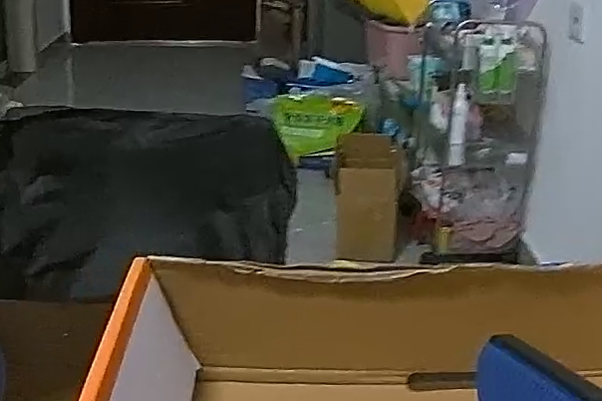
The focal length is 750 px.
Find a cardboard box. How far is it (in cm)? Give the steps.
Pixel: (371, 174)
Edges: (336, 195), (397, 199)
Apparent size = √((397 - 336)² + (199 - 195)²) = 61 px
Physical size ≈ 16.7 cm
Distance = focal length · physical size / apparent size = 750 · 16.7 / 61 = 205.3 cm
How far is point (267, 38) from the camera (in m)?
4.422
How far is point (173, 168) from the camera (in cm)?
109.8
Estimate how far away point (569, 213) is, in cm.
164.8
